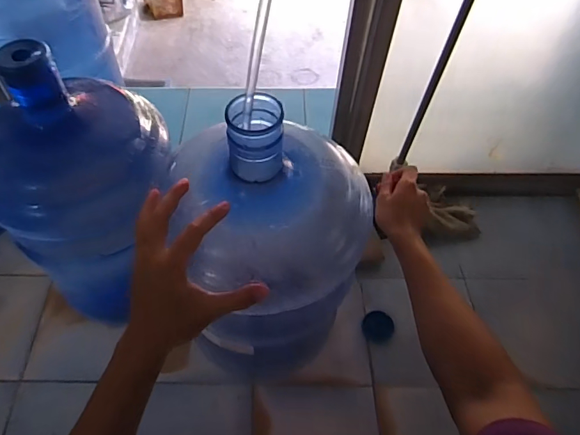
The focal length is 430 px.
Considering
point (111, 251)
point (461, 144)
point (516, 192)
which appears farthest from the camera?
point (516, 192)

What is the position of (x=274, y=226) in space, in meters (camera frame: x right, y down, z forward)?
(-0.016, 0.009, 0.433)

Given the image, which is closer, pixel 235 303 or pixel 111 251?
pixel 235 303

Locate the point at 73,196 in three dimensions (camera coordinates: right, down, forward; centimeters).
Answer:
(-28.0, -2.7, 53.4)

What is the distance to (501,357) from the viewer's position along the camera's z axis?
0.476 m

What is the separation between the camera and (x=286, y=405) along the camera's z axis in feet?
2.275

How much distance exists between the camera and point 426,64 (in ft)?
2.306

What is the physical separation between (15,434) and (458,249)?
850 millimetres

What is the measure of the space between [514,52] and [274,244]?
1.836 ft

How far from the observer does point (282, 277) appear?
43.8 centimetres

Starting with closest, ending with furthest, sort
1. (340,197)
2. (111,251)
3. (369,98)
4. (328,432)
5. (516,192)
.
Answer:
(340,197), (111,251), (328,432), (369,98), (516,192)

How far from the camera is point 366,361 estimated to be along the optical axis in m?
0.756

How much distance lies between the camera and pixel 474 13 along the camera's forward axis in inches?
27.23

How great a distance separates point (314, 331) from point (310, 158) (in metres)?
0.294

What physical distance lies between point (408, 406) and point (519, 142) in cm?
53.4

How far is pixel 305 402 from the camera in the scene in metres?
0.703

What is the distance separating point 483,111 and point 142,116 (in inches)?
23.90

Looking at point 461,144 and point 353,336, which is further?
point 461,144

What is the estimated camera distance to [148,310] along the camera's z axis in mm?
418

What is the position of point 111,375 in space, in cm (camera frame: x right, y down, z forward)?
(-17.5, 15.4, 40.7)

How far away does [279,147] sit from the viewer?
41.6 cm

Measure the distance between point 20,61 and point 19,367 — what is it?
546 mm

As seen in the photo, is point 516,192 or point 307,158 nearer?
point 307,158
